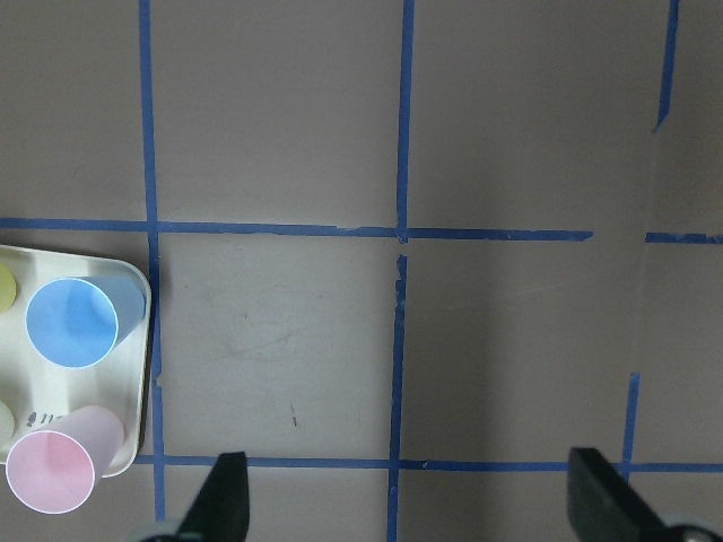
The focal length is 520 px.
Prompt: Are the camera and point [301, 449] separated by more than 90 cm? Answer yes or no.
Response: no

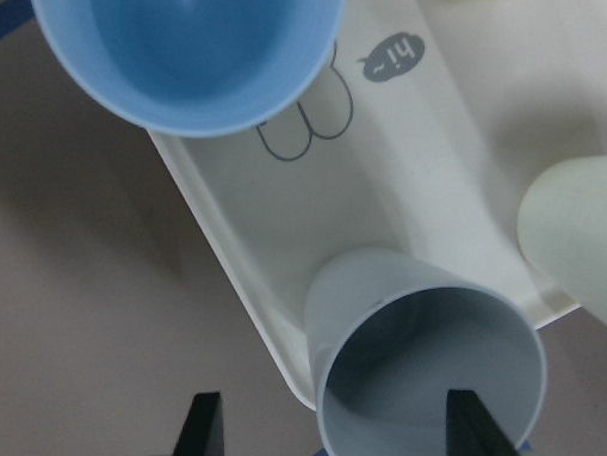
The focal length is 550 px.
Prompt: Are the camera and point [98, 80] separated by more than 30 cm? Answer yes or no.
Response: no

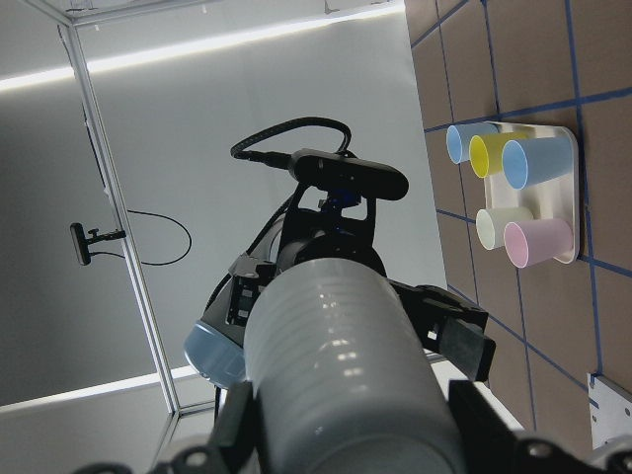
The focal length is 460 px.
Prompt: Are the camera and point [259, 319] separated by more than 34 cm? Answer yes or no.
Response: no

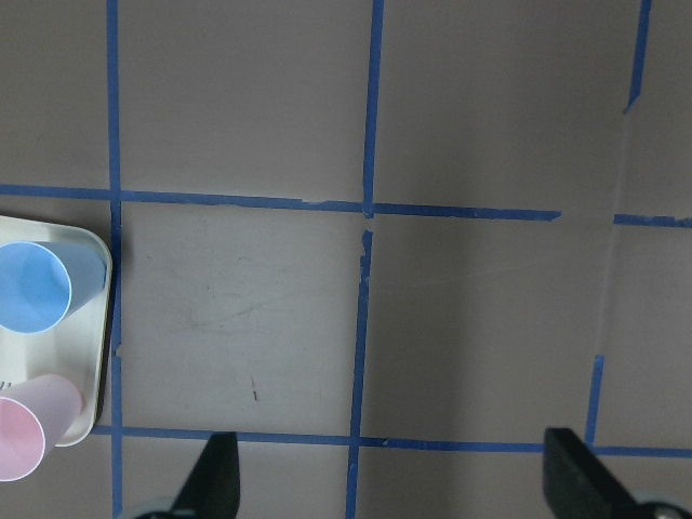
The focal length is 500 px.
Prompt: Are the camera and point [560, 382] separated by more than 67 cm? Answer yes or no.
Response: no

